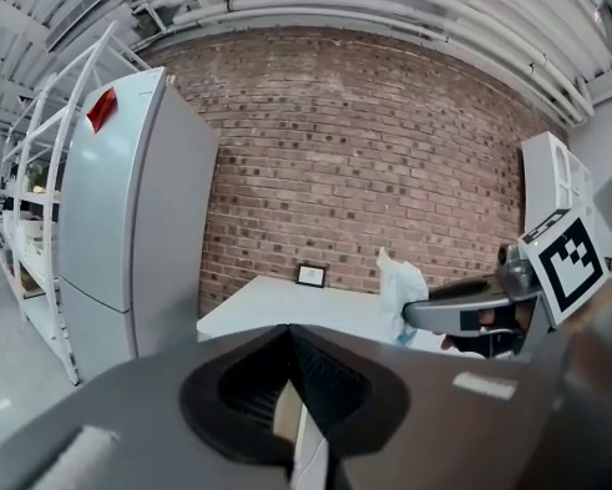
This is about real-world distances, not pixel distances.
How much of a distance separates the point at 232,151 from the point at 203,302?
0.936 metres

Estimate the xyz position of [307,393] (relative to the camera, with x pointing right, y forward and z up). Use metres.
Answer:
(0.002, 0.090, -0.082)

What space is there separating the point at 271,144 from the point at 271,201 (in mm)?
333

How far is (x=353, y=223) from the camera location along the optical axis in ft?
3.252

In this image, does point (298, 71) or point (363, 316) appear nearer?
point (363, 316)

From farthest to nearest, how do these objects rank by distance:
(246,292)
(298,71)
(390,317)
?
(298,71) > (246,292) > (390,317)

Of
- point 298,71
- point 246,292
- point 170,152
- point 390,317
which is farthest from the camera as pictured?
point 298,71

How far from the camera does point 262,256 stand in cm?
101.5

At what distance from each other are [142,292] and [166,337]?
0.306 meters

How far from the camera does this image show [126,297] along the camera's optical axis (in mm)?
451

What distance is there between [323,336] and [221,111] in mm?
1332

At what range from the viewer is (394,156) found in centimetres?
95.3

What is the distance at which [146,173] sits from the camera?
1.518ft

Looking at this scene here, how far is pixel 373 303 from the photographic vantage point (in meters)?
0.874

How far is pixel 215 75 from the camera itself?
910mm

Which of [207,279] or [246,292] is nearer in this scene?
[246,292]

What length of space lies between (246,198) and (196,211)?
28.0cm

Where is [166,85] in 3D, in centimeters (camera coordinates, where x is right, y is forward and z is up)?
(-46.6, 40.7, 54.2)

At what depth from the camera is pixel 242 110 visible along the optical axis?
93.8 cm

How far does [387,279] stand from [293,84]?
49.68 inches

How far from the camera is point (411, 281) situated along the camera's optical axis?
0.621ft

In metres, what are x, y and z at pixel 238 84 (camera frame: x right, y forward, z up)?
(-0.417, 0.919, 1.037)
